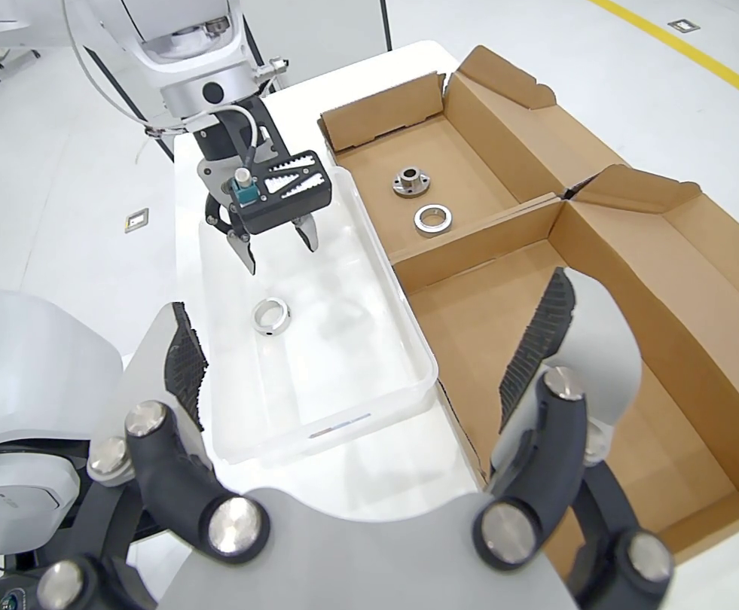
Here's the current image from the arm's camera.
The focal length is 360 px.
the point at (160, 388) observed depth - 3 inches.
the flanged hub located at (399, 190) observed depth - 21 inches.
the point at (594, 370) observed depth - 3 inches.
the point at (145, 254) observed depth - 60 inches.
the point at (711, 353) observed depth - 11 inches.
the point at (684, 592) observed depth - 11 inches.
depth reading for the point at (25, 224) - 73 inches.
